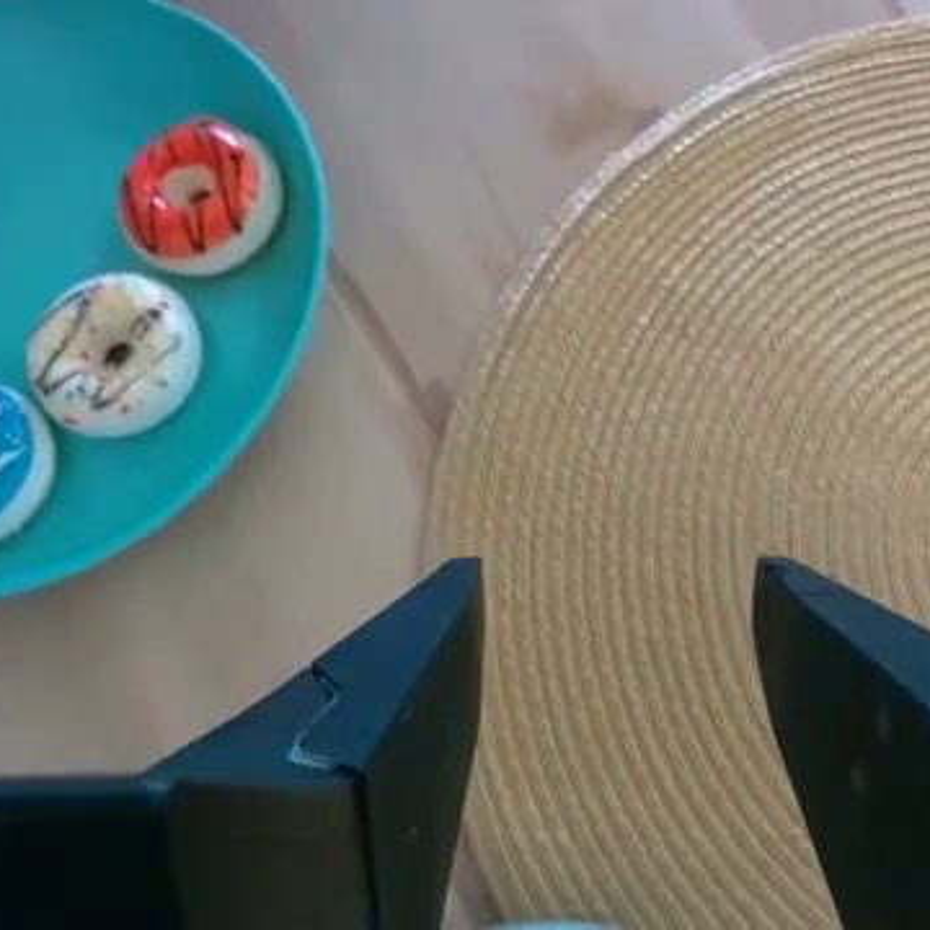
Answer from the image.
> If the gripper needs to retreat from the cream donut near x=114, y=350, does it go right or left from the camera's viewpoint?
Right.
> To move the cream donut to the centre of the picture, should it be slid left or right?
Right.
